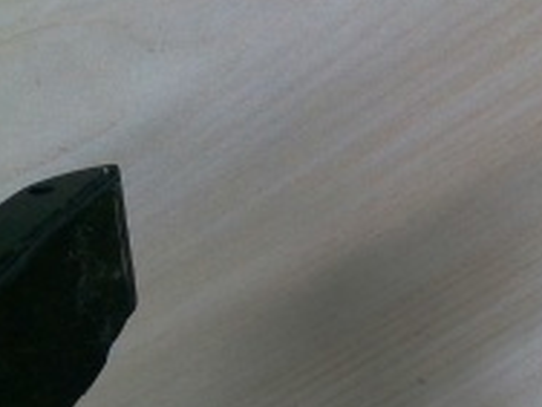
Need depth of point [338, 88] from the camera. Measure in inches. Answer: ~5.6in
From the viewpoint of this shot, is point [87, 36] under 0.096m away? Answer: no
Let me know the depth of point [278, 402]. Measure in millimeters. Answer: ~137mm
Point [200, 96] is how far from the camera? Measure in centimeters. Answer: ~14.6cm
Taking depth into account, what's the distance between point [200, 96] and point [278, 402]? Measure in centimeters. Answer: ~6.9cm
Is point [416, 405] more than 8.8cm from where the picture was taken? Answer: yes
